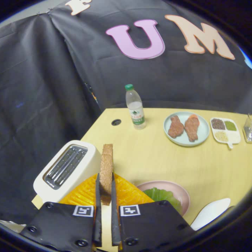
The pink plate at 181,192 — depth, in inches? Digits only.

9.4

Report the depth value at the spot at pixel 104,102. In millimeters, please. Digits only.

784

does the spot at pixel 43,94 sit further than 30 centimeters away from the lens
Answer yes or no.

yes

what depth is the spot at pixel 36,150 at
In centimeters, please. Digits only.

50.5

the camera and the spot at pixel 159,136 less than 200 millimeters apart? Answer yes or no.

no

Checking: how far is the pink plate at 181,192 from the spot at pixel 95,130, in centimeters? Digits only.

52.4

